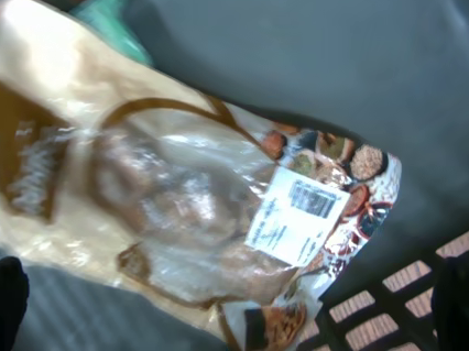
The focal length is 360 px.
How much jaw opening does the white sticker at column 302, row 207 require?
=> roughly 4 cm
Give the depth of the white sticker at column 302, row 207 relative to the camera.
=> roughly 19 cm
